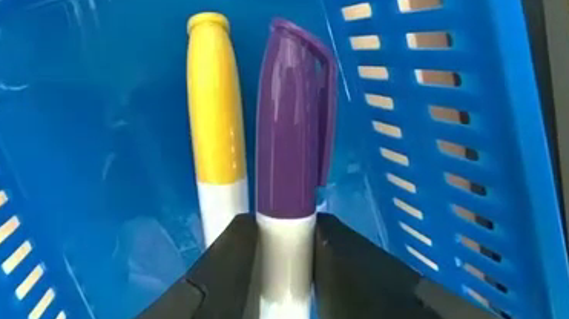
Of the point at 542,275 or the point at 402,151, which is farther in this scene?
the point at 402,151

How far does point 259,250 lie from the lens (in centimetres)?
9.7

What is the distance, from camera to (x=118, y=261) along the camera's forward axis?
0.433 ft

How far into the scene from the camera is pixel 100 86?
11.9 cm

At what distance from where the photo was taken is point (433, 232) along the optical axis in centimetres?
12.3

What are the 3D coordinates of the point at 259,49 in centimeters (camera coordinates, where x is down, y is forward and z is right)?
(-2.7, 12.3, -0.6)

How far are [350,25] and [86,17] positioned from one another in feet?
0.20

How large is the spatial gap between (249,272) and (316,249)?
2.4 cm

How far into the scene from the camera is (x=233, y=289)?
0.236 feet

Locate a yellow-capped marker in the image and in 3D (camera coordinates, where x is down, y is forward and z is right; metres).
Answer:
(215,97), at (-0.014, 0.113, -0.016)

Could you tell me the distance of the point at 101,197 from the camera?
0.13m

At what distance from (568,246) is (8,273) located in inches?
5.84

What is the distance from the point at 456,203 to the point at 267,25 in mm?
59

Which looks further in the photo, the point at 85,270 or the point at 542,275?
the point at 85,270

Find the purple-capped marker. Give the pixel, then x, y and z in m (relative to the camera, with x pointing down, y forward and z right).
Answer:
(289, 128), at (-0.006, 0.098, 0.001)

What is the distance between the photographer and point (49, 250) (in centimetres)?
12.6

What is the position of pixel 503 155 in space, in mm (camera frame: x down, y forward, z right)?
(-1, 88, 37)

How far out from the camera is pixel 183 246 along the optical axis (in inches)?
5.28
